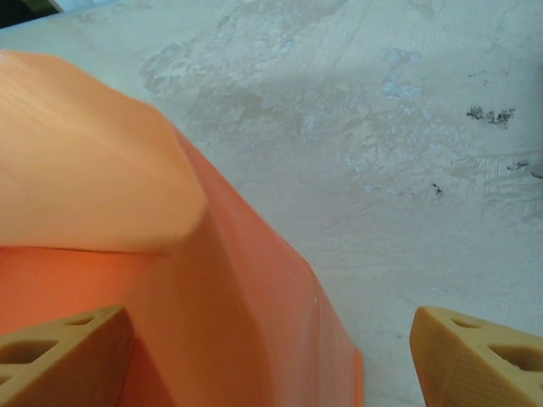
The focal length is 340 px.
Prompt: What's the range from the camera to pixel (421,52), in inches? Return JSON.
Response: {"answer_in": 12}

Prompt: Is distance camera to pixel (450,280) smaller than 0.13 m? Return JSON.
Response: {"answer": false}

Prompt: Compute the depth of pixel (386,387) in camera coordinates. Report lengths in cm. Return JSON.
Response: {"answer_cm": 20}

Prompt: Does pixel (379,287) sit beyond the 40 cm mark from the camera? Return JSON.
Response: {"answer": false}

